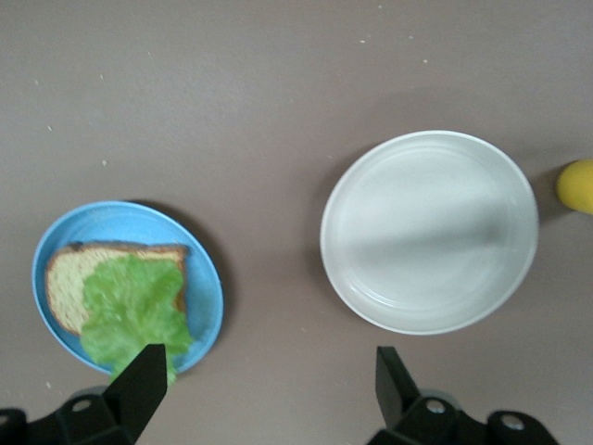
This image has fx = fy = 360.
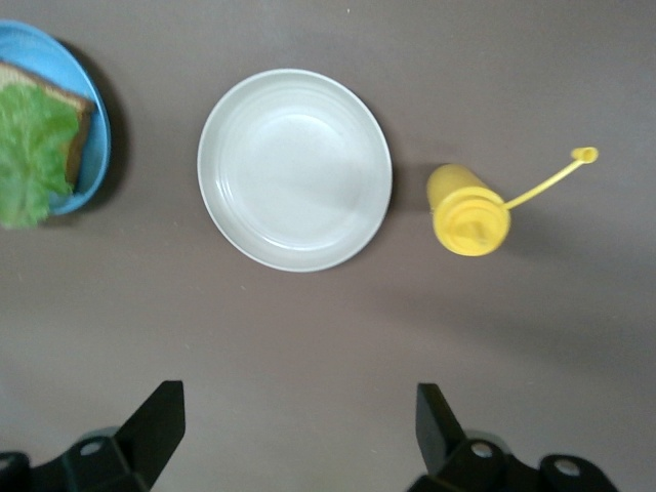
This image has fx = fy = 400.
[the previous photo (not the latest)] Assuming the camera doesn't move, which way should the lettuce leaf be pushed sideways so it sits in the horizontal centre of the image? right
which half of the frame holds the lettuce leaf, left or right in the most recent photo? left
